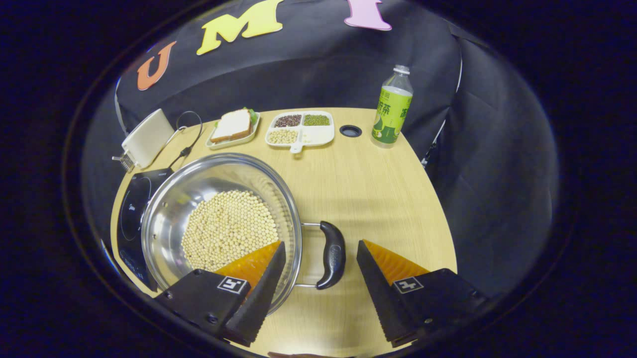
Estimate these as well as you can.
| deeper of the pot @ column 221, row 226 and the sandwich @ column 233, row 128 | sandwich |
| distance camera to the wooden table @ column 368, row 189 (millimetres) | 272 |
| nearer of the surface at column 421, row 88 and the surface at column 258, row 222 | surface at column 258, row 222 |
| depth at the green bottle @ column 392, row 107 (millimetres) | 249 |
| shallower of the surface at column 253, row 219 and the surface at column 391, row 189 | surface at column 253, row 219 |
